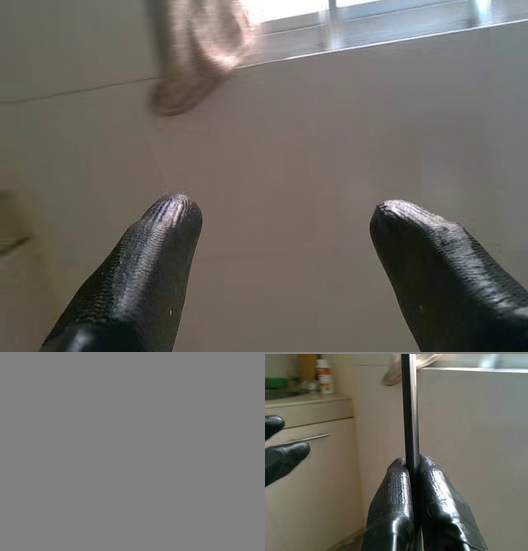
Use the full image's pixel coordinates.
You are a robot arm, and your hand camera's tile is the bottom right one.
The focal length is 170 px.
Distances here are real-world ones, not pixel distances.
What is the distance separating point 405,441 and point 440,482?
0.089 ft

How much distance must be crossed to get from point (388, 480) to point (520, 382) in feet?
0.815

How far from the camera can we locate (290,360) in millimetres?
946

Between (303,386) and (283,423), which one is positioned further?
(303,386)

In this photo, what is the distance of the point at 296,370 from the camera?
3.141 feet

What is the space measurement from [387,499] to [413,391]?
0.055 metres

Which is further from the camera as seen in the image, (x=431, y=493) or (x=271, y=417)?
(x=271, y=417)

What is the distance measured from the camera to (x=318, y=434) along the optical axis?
63.1 centimetres

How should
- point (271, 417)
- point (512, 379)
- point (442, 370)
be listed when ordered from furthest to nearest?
point (442, 370) → point (512, 379) → point (271, 417)

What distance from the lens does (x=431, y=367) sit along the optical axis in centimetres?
36.0

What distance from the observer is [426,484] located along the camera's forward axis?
68mm

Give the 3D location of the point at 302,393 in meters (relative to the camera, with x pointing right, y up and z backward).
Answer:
(-0.428, 0.262, -0.754)

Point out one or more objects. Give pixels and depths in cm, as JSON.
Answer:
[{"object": "stick", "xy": [409, 407], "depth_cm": 8.5}]

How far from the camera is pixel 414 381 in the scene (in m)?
0.086

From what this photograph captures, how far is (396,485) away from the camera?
0.216ft

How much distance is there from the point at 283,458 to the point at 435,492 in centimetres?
13.7

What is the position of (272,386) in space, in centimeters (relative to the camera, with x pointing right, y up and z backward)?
(-63.7, 33.2, -85.2)

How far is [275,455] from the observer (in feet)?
0.455
